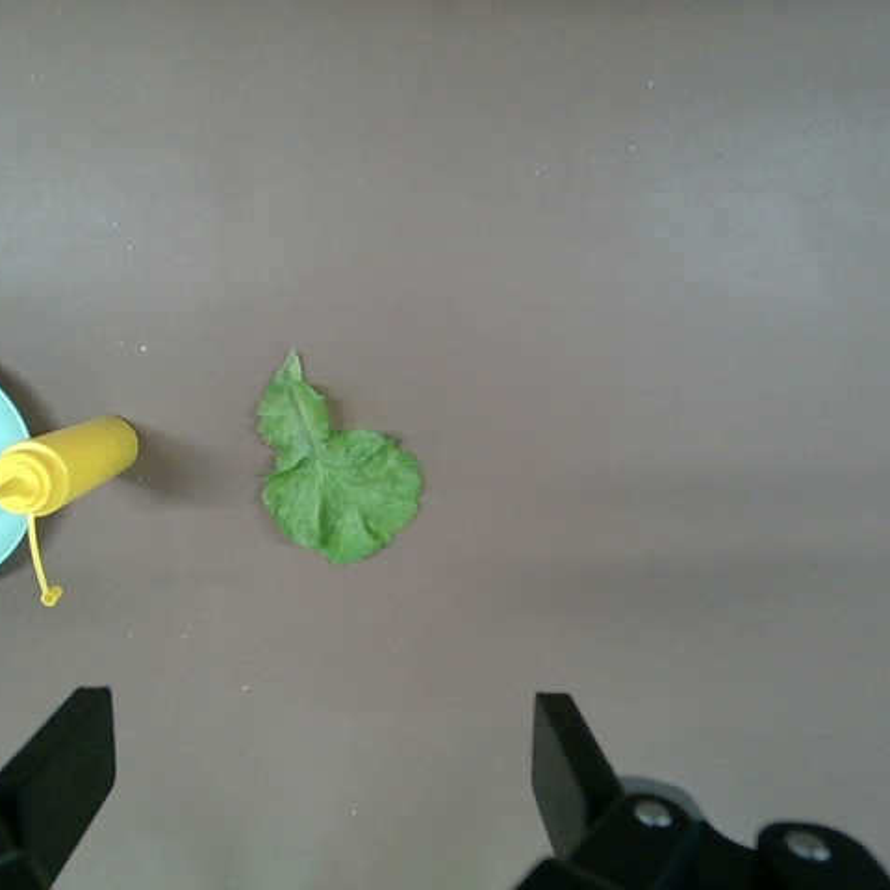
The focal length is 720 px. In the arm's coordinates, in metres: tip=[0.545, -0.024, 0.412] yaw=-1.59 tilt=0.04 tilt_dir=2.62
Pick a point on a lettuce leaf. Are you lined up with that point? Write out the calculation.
Lettuce leaf: pixel (332, 481)
Spot straight below the gripper: (368, 447)
Gap right in the image: about -0.028 m
Gap up in the image: about -0.028 m
Image right, in the arm's axes = (cos(yaw), sin(yaw)) = (cos(-1.59), sin(-1.59)) = (-0.019, -1.000)
Image up, in the arm's axes = (-sin(yaw), cos(yaw)) = (1.000, -0.019)
Move = gap right * image right + gap up * image up = -0.028 * (-0.019, -1.000) + (-0.028) * (1.000, -0.019) = (-0.027, 0.029) m
Target = tip + move = (0.545, -0.024) + (-0.027, 0.029) = (0.518, 0.005) m
Length of the move = sqrt((-0.027)^2 + 0.029^2) = 0.040 m
Lined up (within 0.02 m)? 0.040 >= 0.02, so no
